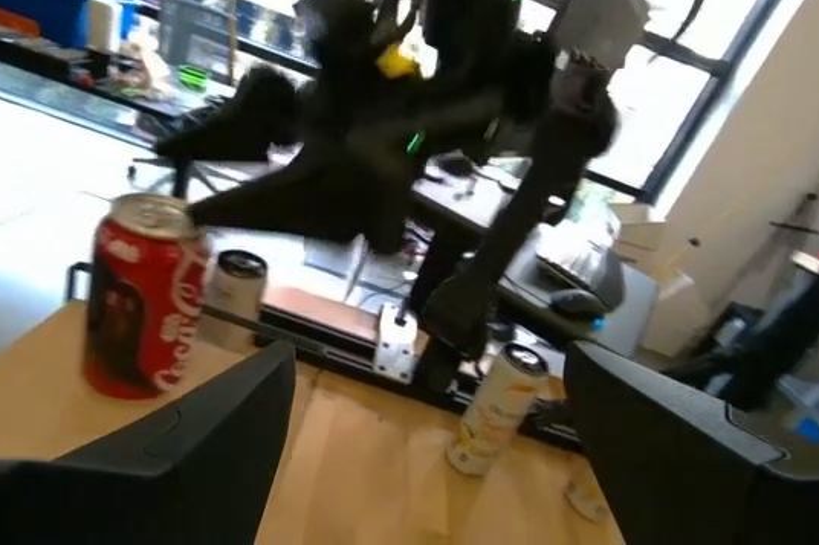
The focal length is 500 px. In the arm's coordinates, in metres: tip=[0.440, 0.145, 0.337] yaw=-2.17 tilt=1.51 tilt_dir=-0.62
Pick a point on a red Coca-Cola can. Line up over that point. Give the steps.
Red Coca-Cola can: at (152, 249)
Where the gripper would land: below the image
Error right in the image: about -0.114 m
Error up in the image: about 0.151 m
Image right, in the arm's axes = (cos(yaw), sin(yaw)) = (cos(-2.17), sin(-2.17)) = (-0.564, -0.826)
Image up, in the arm's axes = (-sin(yaw), cos(yaw)) = (0.826, -0.564)
Move = error right * image right + error up * image up = -0.114 * (-0.564, -0.826) + 0.151 * (0.826, -0.564) = (0.189, 0.009) m
New position = tip + move = (0.440, 0.145) + (0.189, 0.009) = (0.629, 0.154) m
Distance to move = sqrt(0.189^2 + 0.009^2) = 0.189 m
Lined up before moving (within 0.02 m)? 0.189 >= 0.02, so no
